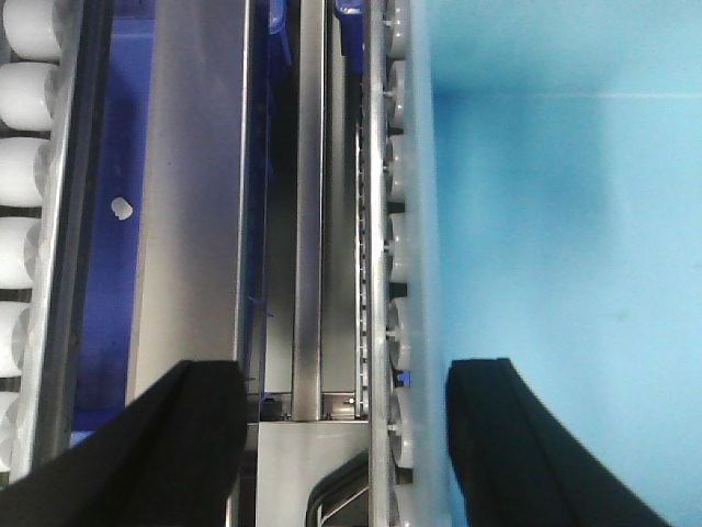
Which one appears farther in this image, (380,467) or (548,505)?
(380,467)

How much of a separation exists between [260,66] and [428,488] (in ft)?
0.586

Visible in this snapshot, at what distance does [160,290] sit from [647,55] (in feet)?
0.692

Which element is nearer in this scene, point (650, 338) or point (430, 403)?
point (430, 403)

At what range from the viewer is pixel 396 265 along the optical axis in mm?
189

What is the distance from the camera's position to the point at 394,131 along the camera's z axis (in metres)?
0.200

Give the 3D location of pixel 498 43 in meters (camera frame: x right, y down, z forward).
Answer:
(0.062, -0.076, 0.212)

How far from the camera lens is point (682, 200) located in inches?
8.41

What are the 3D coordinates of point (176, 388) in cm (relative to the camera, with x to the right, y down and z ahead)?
(-2.9, 2.7, 9.8)

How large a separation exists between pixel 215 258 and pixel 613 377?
158 millimetres

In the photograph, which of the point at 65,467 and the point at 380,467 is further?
the point at 380,467

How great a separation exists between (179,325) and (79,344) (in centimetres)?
5.2

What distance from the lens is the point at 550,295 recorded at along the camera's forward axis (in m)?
0.212

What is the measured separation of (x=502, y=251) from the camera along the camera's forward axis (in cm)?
21.5

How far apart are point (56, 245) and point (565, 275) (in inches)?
7.81

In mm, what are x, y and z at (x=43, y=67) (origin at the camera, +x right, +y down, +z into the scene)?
(-123, -72, 228)

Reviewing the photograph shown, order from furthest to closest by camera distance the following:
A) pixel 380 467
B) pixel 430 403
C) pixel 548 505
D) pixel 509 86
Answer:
pixel 509 86 > pixel 380 467 > pixel 430 403 > pixel 548 505

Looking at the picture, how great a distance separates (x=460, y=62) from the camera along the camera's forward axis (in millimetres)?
220

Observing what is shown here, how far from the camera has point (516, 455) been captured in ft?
0.266

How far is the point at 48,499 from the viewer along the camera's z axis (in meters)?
0.068

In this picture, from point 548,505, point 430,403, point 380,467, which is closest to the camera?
point 548,505

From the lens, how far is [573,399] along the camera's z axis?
0.686ft

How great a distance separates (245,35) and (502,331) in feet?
0.511
